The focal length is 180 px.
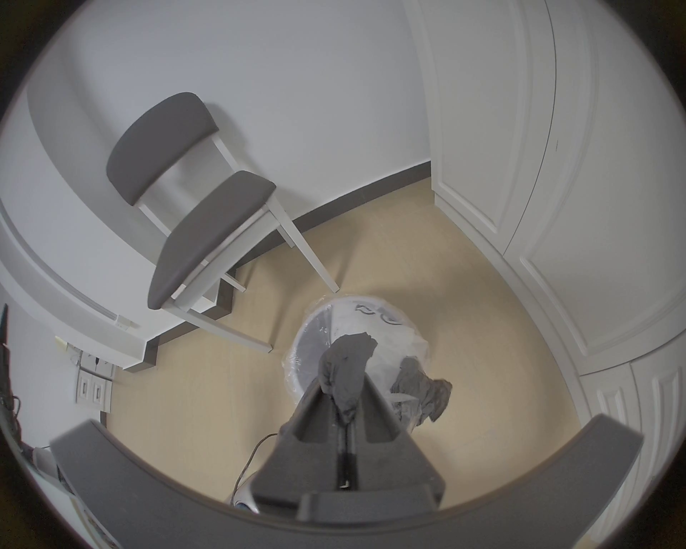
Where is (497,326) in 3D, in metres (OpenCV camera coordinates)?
(0.455, 0.147, 0.429)

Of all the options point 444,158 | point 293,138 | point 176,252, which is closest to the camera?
point 176,252

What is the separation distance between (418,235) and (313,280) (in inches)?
17.86

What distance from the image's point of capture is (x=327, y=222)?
0.918 meters

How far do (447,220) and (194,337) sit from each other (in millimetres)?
1368

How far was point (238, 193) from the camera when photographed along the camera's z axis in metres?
0.364

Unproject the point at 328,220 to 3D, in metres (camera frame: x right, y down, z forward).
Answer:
(-0.068, -0.282, 0.923)

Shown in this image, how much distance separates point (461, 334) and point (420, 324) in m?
0.126

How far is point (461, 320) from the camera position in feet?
1.581

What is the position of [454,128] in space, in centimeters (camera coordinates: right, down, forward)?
(31.2, -40.8, 37.5)

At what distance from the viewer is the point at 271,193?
0.342 meters

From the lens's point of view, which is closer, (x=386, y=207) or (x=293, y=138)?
(x=293, y=138)

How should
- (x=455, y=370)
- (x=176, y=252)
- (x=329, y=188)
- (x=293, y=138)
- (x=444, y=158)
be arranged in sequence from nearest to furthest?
1. (x=176, y=252)
2. (x=455, y=370)
3. (x=444, y=158)
4. (x=293, y=138)
5. (x=329, y=188)

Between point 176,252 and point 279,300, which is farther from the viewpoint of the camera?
point 279,300

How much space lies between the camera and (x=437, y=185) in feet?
2.049

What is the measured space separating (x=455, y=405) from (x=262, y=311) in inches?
29.81

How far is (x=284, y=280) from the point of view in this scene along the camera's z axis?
79.3 cm

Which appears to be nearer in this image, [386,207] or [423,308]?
[423,308]

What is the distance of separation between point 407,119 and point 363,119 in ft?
0.660

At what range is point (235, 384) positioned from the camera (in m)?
0.595

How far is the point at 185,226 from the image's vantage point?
0.425 meters

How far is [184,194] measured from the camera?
0.583 m

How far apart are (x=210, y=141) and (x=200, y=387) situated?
102.1cm
